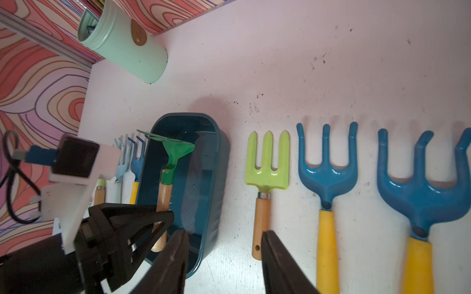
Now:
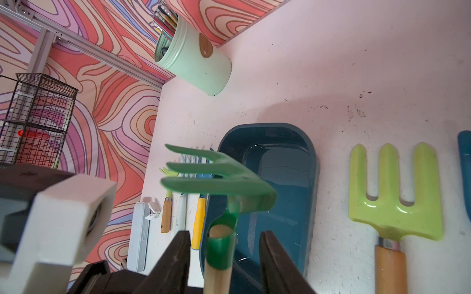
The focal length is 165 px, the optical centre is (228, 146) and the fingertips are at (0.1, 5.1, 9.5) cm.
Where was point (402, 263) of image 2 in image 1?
[268, 206]
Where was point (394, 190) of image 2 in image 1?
[269, 161]
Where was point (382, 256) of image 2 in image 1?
[258, 204]
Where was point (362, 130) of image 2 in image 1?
[256, 121]
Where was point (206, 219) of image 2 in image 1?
[138, 199]
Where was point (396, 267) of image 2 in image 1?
[264, 208]
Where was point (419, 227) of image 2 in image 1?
[278, 183]
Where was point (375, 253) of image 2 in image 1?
[256, 203]
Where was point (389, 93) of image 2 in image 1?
[272, 96]
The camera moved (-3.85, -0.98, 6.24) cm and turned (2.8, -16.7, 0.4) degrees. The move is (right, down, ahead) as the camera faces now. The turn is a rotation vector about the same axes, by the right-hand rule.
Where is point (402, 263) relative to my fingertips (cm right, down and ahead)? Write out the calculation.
Same point in image 1: (268, 206)
Lens distortion: small
With the camera's turn undone = (268, 206) rotated by (-2.8, 16.7, -0.4) degrees = (327, 223)
Shift in x = 327 - 402 = -75 px
Pixels from centre = 327 - 228 = 99 px
Depth = (focal length * move right - pixels from centre * move ahead) / shift = (165 * (-3.85) - 99 * 6.24) / (-75) = (-635.25 - 617.76) / (-75) = -1253.01 / (-75) = 16.7 cm
Right of the camera ~ 17.7 cm
Down from the camera ~ 11.0 cm
Offset = (right, down, depth) - fingertips = (17.7, 11.0, 16.7) - (0.1, 5.1, 9.5) = (17.6, 5.9, 7.2) cm
Between the fingers? no
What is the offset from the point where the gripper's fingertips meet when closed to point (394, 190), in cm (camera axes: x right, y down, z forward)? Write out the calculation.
Same point in image 1: (269, 161)
Lens distortion: small
With the camera's turn undone = (269, 161) rotated by (-2.8, 16.7, -0.4) degrees = (326, 171)
Shift in x = 326 - 394 = -68 px
Pixels from centre = 326 - 228 = 98 px
Depth = (focal length * move right - pixels from centre * move ahead) / shift = (165 * (-3.85) - 98 * 6.24) / (-68) = (-635.25 - 611.52) / (-68) = -1246.77 / (-68) = 18.3 cm
Right of the camera ~ 18.5 cm
Down from the camera ~ 4.6 cm
Offset = (right, down, depth) - fingertips = (18.5, 4.6, 18.3) - (0.1, 5.1, 9.5) = (18.4, -0.5, 8.8) cm
Between the fingers? no
